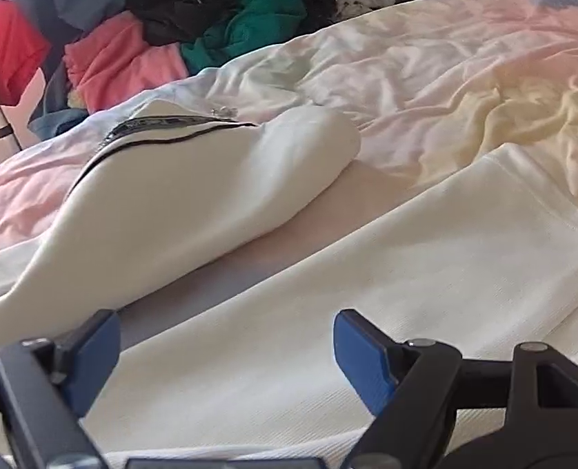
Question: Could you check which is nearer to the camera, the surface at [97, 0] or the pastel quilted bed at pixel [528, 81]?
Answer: Looks like the pastel quilted bed at pixel [528, 81].

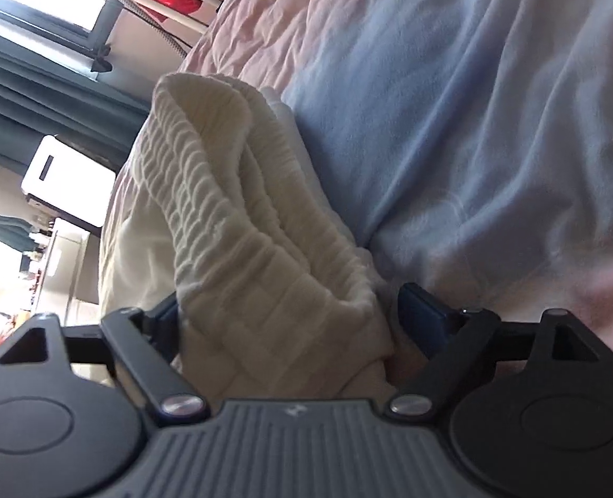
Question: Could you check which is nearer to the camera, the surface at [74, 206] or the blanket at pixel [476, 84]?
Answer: Looks like the blanket at pixel [476, 84].

